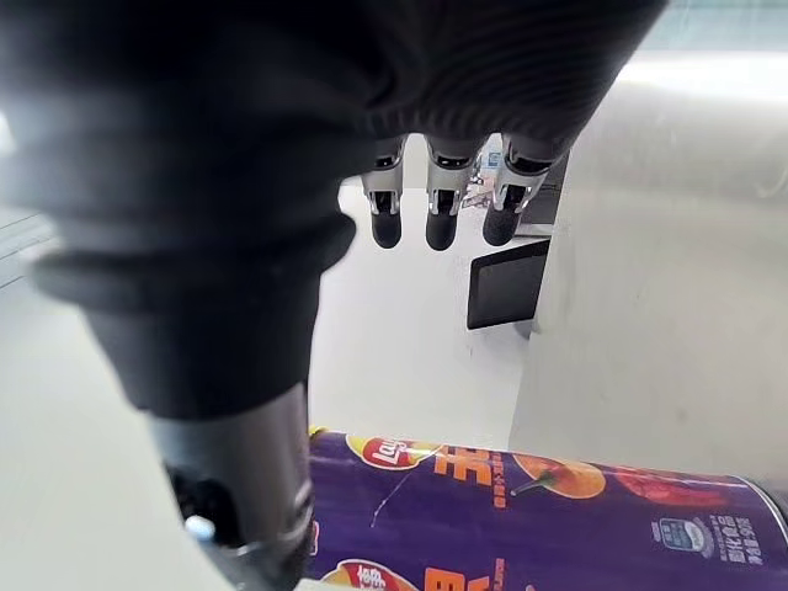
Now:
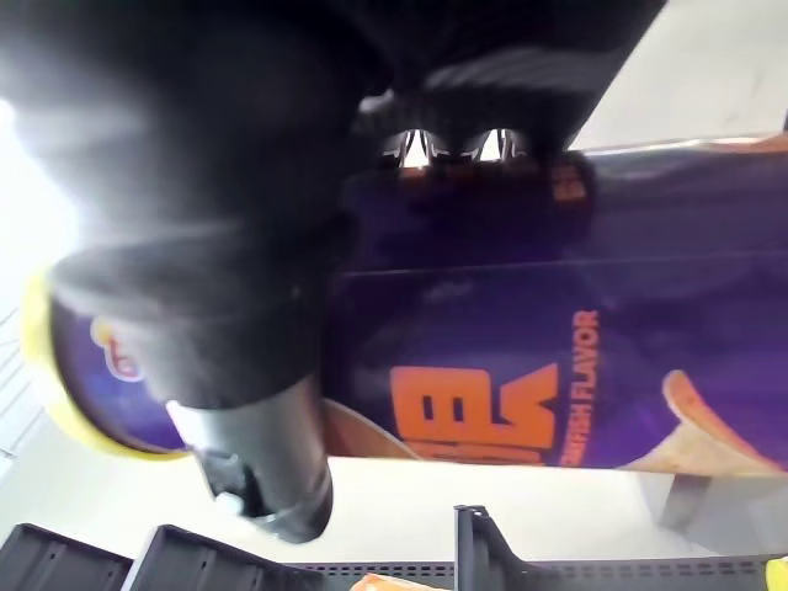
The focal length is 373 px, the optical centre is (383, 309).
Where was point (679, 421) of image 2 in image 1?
out of view
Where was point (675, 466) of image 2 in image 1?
out of view
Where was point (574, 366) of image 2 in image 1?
moved
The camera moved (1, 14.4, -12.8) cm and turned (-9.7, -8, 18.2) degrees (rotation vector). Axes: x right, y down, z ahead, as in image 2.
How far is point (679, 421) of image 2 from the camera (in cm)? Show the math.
Same point in image 1: out of view, so can't triangulate
Depth: about 7.8 cm
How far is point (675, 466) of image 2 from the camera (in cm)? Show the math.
Same point in image 1: out of view, so can't triangulate
Depth: about 8.2 cm
